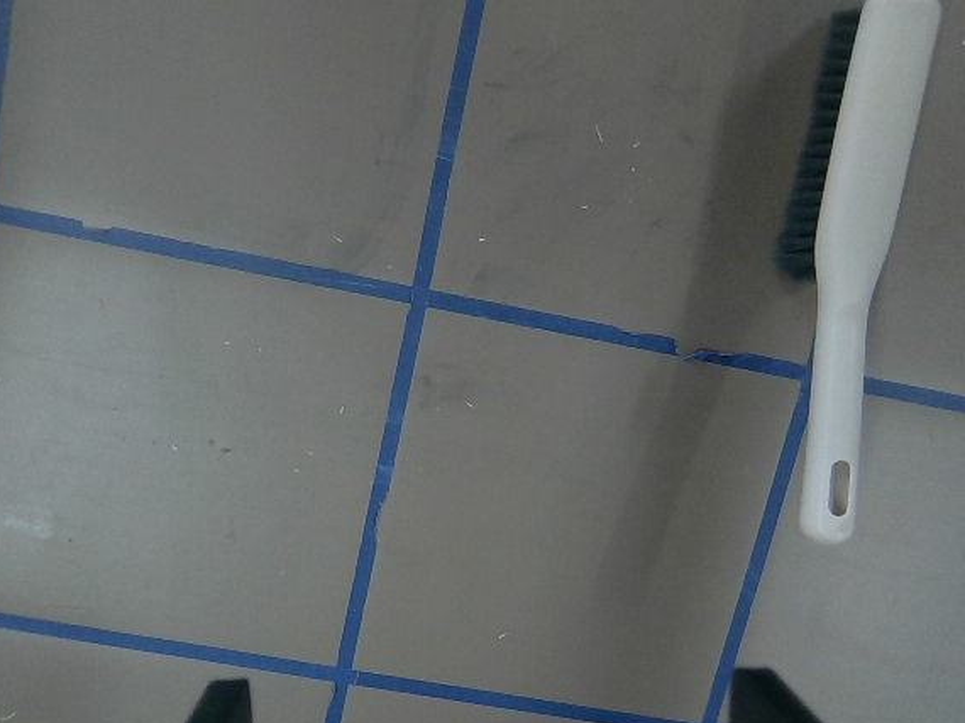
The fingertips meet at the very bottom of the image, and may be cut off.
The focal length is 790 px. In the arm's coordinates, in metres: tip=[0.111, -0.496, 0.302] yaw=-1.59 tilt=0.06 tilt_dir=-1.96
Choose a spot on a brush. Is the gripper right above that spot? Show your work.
Brush: at (855, 254)
Where the gripper would land: (423, 443)
Offset right in the picture ≈ 0.218 m
Offset up in the picture ≈ 0.101 m
Picture right, in the arm's axes = (cos(yaw), sin(yaw)) = (cos(-1.59), sin(-1.59)) = (-0.019, -1.000)
Picture up, in the arm's axes = (-sin(yaw), cos(yaw)) = (1.000, -0.019)
Move = offset right × picture right + offset up × picture up = 0.218 × (-0.019, -1.000) + 0.101 × (1.000, -0.019) = (0.097, -0.220) m
Goal = tip + move = (0.111, -0.496) + (0.097, -0.220) = (0.208, -0.716) m
Distance to move = √(0.097² + (-0.220)²) = 0.240 m
Lined up (within 0.02 m)? 0.240 ≥ 0.02, so no
